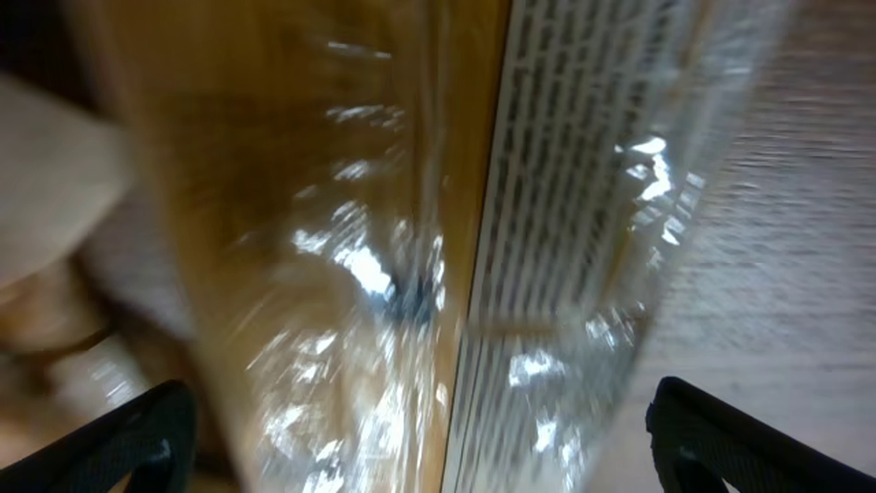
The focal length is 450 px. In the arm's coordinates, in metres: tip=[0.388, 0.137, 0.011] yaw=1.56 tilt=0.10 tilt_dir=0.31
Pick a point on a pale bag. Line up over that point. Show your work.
Pale bag: at (49, 185)
Going straight down, the gripper lands at: (434, 341)
Offset right in the image ≈ -0.076 m
Offset up in the image ≈ 0.042 m
Image right, in the arm's axes = (cos(yaw), sin(yaw)) = (cos(1.56), sin(1.56)) = (0.011, 1.000)
Image up, in the arm's axes = (-sin(yaw), cos(yaw)) = (-1.000, 0.011)
Move = offset right × image right + offset up × image up = -0.076 × (0.011, 1.000) + 0.042 × (-1.000, 0.011) = (-0.043, -0.076) m
New position = tip + move = (0.388, 0.137) + (-0.043, -0.076) = (0.345, 0.061) m
Distance to move = √((-0.043)² + (-0.076)²) = 0.087 m
Lined up to begin with (within 0.02 m)? 0.087 ≥ 0.02, so no
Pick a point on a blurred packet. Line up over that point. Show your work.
Blurred packet: at (412, 247)
Going straight down, the gripper lands at: (434, 341)
Offset right in the image ≈ -0.005 m
Offset up in the image ≈ 0.028 m
Image right, in the arm's axes = (cos(yaw), sin(yaw)) = (cos(1.56), sin(1.56)) = (0.011, 1.000)
Image up, in the arm's axes = (-sin(yaw), cos(yaw)) = (-1.000, 0.011)
Move = offset right × image right + offset up × image up = -0.005 × (0.011, 1.000) + 0.028 × (-1.000, 0.011) = (-0.028, -0.005) m
New position = tip + move = (0.388, 0.137) + (-0.028, -0.005) = (0.360, 0.132) m
Distance to move = √((-0.028)² + (-0.005)²) = 0.028 m
Lined up to begin with (within 0.02 m)? 0.028 ≥ 0.02, so no
